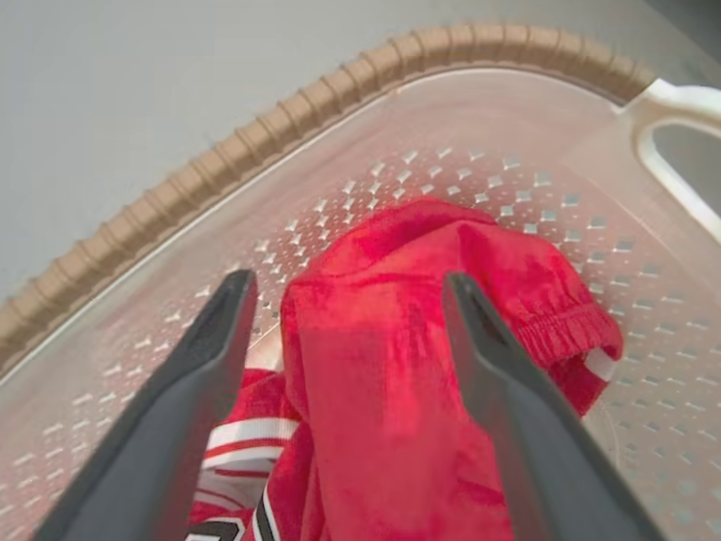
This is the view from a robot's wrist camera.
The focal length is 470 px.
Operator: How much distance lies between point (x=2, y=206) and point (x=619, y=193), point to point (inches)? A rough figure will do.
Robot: Looks like 11 in.
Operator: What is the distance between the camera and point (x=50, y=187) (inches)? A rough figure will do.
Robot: The depth is 9 in.
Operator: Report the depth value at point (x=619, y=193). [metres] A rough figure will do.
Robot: I'd estimate 0.15 m.
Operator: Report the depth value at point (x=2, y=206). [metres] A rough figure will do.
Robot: Estimated at 0.24 m.
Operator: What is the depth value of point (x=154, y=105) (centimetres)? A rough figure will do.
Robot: Roughly 26 cm from the viewpoint.
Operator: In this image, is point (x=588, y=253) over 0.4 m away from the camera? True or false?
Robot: false
